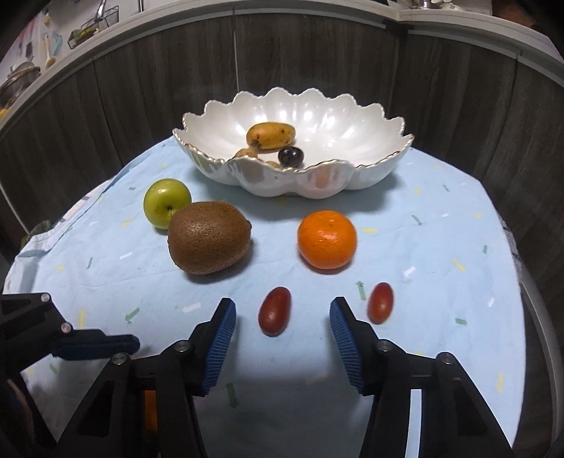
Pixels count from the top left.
Operator: Which of the two, the surface at (212, 172) or the surface at (186, 245), is further from the camera?
A. the surface at (186, 245)
B. the surface at (212, 172)
Robot: B
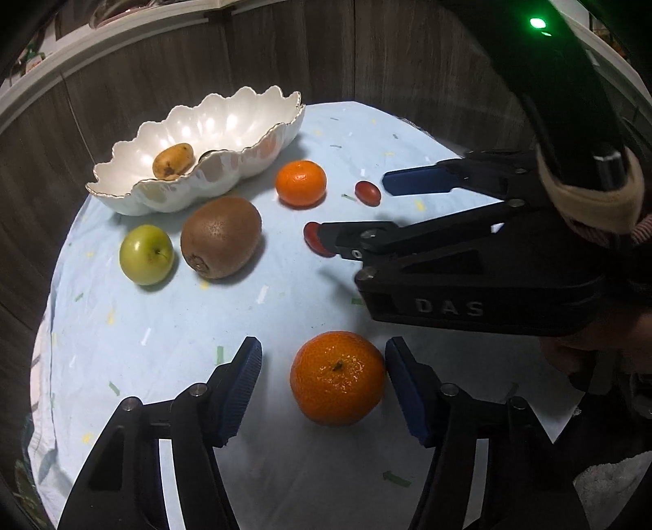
Operator: Which of the two, the surface at (487, 325) or the surface at (382, 126), is further from the camera?
A. the surface at (382, 126)
B. the surface at (487, 325)
Robot: A
